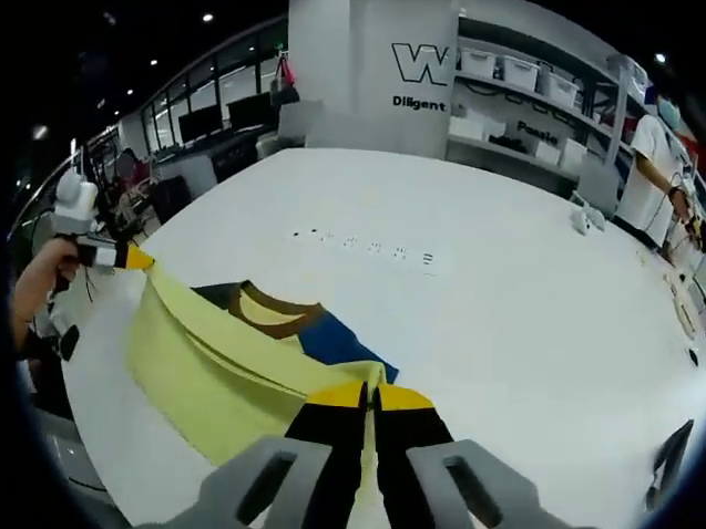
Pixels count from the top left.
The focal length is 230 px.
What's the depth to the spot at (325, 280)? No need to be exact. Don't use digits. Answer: thirty-two centimetres
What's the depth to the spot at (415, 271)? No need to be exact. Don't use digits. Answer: thirty-three centimetres
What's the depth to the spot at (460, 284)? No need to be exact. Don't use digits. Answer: thirty centimetres
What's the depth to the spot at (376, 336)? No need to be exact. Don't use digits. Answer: twenty-five centimetres
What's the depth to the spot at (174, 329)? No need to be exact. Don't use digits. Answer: twenty-four centimetres
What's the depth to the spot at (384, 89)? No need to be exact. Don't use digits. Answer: one hundred eighty-nine centimetres
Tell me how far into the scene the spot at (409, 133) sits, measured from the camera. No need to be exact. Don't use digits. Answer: two hundred twelve centimetres
